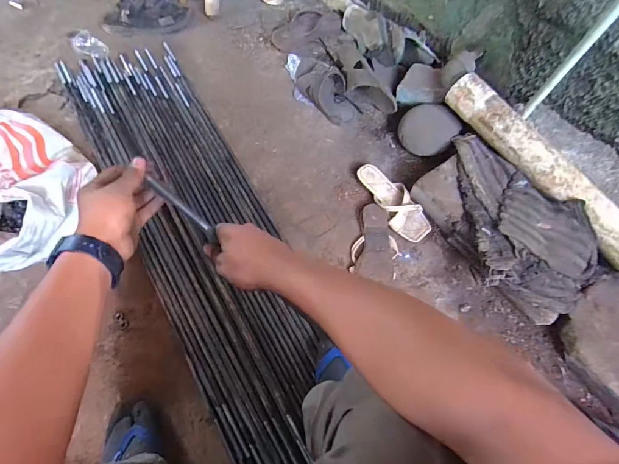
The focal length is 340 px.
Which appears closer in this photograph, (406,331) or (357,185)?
(406,331)

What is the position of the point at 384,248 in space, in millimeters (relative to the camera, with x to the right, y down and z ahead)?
(183, 41, 835)

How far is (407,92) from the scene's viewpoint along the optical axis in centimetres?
101.0

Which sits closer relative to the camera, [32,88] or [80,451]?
[80,451]

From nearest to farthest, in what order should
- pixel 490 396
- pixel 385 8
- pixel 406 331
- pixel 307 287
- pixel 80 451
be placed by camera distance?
1. pixel 490 396
2. pixel 406 331
3. pixel 307 287
4. pixel 80 451
5. pixel 385 8

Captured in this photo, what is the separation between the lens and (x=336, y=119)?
1009mm

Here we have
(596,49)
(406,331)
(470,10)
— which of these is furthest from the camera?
(470,10)

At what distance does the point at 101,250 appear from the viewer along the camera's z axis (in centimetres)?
32.7

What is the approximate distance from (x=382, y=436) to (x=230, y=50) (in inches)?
48.12

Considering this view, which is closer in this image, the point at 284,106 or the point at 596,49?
the point at 596,49

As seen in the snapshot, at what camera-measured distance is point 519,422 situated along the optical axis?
0.18 metres

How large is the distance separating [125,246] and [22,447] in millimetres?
191

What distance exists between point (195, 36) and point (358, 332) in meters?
1.23

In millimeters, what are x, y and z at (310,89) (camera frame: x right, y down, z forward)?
(3, -441, 1053)

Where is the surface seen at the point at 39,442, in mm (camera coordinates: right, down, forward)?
(-175, 137, 222)

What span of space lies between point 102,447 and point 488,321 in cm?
83.2

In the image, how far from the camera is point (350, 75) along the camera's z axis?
102.5cm

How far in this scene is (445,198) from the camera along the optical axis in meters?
0.83

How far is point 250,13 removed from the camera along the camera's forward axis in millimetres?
1224

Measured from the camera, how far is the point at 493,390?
194 mm

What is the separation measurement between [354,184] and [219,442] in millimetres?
665

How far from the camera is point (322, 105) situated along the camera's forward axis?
3.337 feet

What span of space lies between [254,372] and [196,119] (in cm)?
71.5
